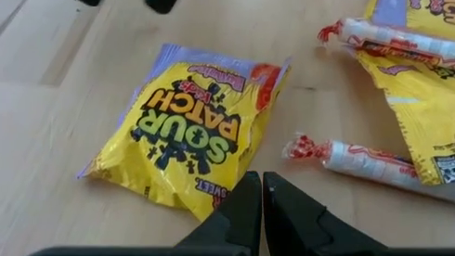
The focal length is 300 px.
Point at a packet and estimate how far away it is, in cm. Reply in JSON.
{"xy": [179, 150], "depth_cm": 10.4}
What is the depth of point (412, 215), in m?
0.11
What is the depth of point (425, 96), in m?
0.13
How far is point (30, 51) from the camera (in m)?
0.15
